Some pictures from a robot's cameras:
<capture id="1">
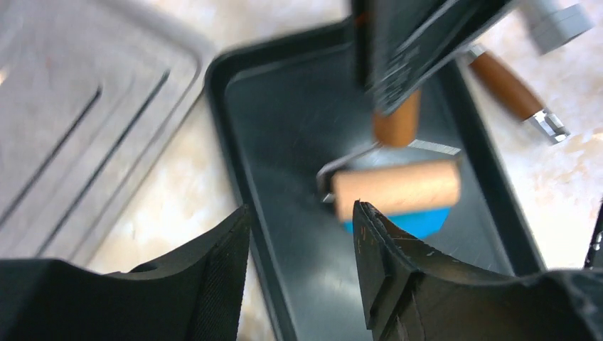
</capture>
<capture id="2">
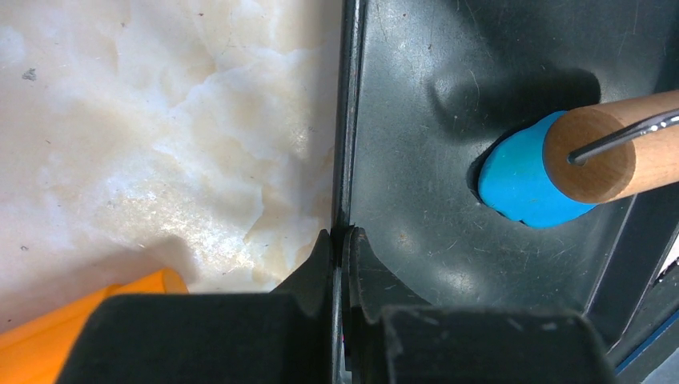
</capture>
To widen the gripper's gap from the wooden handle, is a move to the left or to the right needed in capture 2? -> Left
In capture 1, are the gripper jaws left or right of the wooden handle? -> Left
